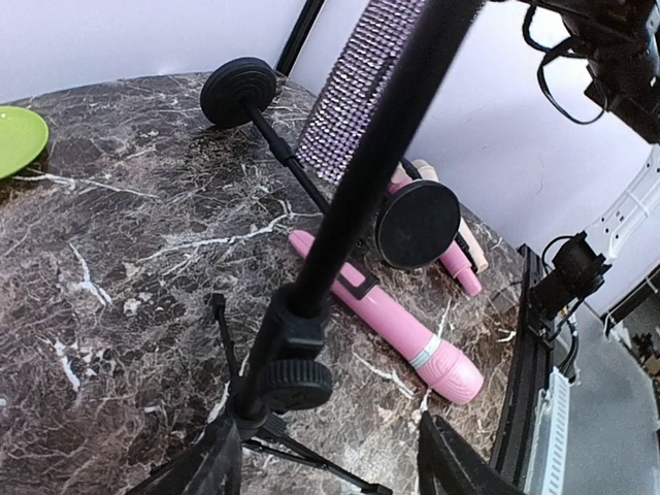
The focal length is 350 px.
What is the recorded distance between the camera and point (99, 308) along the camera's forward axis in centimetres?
22.7

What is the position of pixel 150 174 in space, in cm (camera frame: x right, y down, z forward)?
(-18.6, -8.1, 34.8)

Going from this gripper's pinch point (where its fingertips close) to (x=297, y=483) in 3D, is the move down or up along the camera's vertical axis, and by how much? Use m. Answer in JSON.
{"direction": "down", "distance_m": 0.106}

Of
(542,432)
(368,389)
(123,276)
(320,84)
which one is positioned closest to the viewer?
(123,276)

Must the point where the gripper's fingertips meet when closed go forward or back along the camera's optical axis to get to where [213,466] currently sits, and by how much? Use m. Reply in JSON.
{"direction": "back", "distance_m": 0.027}

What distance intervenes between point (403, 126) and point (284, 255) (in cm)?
29.7

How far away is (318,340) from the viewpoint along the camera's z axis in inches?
3.91

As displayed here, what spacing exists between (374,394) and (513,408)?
0.192m

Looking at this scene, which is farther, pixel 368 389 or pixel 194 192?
pixel 194 192

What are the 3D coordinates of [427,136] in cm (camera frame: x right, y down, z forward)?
(23.6, -25.0, 73.7)

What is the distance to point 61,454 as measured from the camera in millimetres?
149

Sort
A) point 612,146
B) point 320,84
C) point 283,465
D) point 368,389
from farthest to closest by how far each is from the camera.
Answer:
point 320,84 → point 612,146 → point 368,389 → point 283,465

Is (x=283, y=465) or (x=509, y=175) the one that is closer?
(x=283, y=465)

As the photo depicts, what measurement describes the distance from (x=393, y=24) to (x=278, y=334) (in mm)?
106

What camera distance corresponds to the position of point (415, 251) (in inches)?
16.28

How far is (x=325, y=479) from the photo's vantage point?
0.215 metres

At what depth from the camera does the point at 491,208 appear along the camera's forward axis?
718 millimetres

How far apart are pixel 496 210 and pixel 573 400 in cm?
44.4

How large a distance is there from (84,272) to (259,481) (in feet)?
0.672

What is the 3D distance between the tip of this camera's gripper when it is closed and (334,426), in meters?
0.176

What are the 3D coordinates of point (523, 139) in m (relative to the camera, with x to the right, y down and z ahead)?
(0.417, -0.226, 0.625)

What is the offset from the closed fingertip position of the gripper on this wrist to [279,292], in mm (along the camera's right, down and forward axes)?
(-15, -41, 11)

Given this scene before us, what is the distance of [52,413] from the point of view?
0.162 metres

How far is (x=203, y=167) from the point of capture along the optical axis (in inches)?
15.62

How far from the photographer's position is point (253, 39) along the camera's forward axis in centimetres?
68.3

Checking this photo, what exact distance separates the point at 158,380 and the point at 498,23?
0.796m
